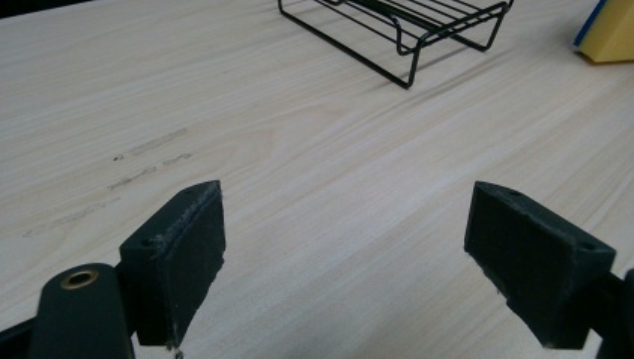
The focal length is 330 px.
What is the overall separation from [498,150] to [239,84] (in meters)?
0.206

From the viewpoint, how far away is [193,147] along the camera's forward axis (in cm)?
22.4

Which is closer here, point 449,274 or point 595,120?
point 449,274

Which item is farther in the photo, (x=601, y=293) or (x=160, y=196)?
(x=160, y=196)

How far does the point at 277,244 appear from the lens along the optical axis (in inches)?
6.85

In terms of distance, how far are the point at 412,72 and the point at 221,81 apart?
16.0 centimetres

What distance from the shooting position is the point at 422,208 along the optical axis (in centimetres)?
18.8

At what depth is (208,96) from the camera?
26.5 centimetres

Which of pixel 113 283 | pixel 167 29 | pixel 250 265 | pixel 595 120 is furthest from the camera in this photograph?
pixel 167 29

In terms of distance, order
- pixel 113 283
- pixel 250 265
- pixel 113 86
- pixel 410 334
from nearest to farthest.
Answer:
1. pixel 113 283
2. pixel 410 334
3. pixel 250 265
4. pixel 113 86

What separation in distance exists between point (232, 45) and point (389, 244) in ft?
0.837

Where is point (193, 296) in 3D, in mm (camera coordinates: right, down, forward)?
(-30, 28, 78)

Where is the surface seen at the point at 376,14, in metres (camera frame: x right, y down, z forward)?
(0.068, -0.190, 0.371)

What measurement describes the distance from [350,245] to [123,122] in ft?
0.637

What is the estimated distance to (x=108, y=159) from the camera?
0.711ft

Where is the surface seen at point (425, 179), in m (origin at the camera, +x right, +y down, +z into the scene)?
(0.068, 0.000, 0.203)

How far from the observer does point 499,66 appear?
292mm

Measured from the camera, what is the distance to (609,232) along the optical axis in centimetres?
17.5

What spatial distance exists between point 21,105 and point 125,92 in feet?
0.258

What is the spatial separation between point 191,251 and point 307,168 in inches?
5.40

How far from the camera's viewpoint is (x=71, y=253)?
17.1 cm

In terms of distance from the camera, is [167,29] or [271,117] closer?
[271,117]

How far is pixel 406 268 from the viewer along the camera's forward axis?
6.45 inches
